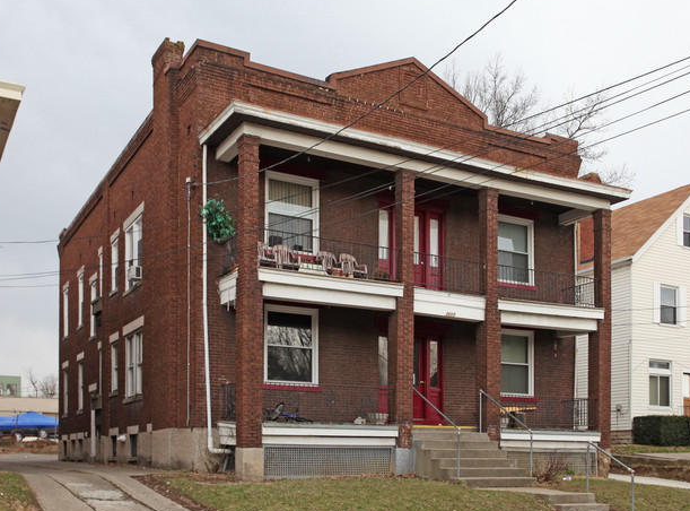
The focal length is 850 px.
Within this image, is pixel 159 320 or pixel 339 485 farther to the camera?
pixel 159 320

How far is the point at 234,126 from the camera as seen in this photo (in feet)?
56.3

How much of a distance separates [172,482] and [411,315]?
6.38 m

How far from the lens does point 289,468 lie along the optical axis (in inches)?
659

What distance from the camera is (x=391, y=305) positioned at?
1856 centimetres

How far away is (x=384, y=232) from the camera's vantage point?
67.9ft

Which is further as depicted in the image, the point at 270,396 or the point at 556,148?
the point at 556,148

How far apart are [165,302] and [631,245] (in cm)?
1897

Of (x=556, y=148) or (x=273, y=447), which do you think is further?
(x=556, y=148)

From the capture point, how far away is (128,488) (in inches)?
588

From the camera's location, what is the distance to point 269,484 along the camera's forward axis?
577 inches

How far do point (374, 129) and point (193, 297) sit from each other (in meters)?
5.84

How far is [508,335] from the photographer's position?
22.5 m

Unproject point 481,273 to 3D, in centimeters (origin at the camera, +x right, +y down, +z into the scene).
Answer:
(330, 42, 2041)

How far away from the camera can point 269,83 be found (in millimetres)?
19052

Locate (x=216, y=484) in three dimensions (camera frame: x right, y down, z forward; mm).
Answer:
(-2253, 4002, 14810)

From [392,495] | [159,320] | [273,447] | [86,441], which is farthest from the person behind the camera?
[86,441]

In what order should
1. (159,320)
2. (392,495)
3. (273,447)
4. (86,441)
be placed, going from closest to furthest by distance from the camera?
(392,495), (273,447), (159,320), (86,441)

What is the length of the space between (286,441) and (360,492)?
2.88 metres

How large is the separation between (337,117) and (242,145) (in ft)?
11.8

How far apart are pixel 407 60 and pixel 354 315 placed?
21.8ft

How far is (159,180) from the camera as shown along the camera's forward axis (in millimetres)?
20301

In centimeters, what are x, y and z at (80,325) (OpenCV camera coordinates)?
(-920, 242, 2950)
